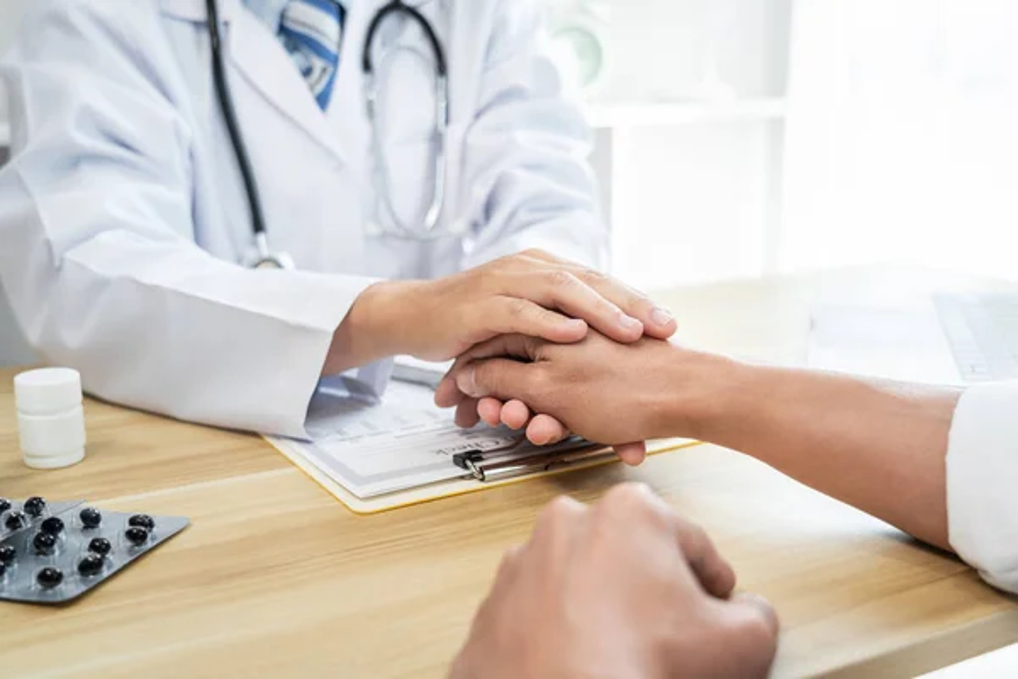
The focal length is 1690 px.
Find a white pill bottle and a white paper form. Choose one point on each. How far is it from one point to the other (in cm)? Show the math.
White pill bottle: at (50, 416), depth ≈ 108.8 cm
White paper form: at (392, 440), depth ≈ 113.4 cm
Difference in the image plane ≈ 21.9 cm
Depth difference = 113.4 − 108.8 = 4.6 cm
Straight-line distance = √(difference in the image plane² + depth difference²) = √(21.9² + 4.6²) = 22.4 cm
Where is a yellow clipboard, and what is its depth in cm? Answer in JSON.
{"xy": [447, 486], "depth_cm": 104.9}
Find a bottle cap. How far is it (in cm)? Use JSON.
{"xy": [48, 391], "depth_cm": 109.7}
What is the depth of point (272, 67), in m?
1.503
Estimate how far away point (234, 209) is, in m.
1.525
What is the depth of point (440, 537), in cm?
97.8
